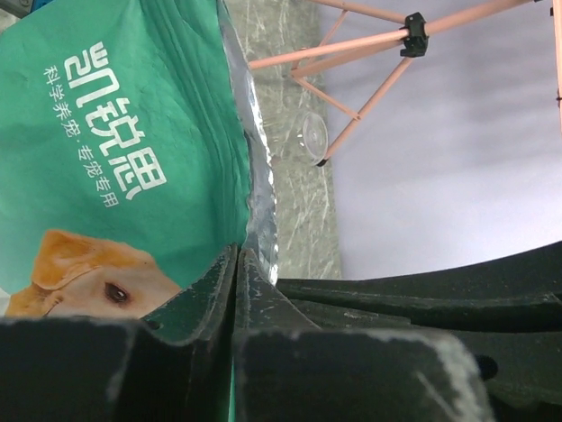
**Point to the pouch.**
81,142

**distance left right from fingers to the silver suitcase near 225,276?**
I can't answer that: there isn't a silver suitcase in the photo.

